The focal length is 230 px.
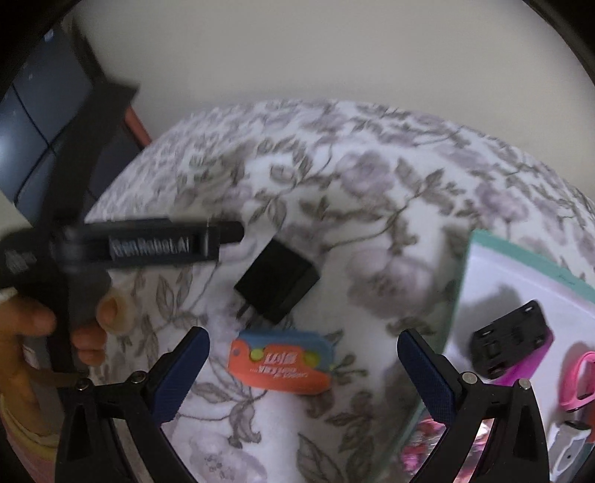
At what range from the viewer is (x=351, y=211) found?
206mm

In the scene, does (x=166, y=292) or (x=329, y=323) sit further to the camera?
(x=166, y=292)

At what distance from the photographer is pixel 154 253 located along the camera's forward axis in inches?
3.40

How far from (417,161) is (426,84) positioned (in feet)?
0.568

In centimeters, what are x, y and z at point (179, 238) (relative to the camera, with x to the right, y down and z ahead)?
(-5.6, -1.1, 9.4)

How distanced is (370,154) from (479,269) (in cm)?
17.5

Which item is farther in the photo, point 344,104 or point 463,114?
point 344,104

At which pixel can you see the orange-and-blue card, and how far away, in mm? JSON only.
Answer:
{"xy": [280, 362], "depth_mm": 135}

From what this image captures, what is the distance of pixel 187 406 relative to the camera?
14.9cm

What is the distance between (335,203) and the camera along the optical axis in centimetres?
21.6

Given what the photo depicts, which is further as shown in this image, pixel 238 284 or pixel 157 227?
pixel 238 284

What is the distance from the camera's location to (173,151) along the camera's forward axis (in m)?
0.438

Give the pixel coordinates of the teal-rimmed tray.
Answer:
(520, 260)

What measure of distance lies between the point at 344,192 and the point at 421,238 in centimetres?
9.0

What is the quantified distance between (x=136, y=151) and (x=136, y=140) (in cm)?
8.7

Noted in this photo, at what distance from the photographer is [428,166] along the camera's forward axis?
209 mm

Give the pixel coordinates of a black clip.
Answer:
(505, 342)

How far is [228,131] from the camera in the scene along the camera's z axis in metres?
0.389

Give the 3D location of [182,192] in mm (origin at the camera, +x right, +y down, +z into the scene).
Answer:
(-186, -109, 311)

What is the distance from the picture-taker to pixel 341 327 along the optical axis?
0.516 ft
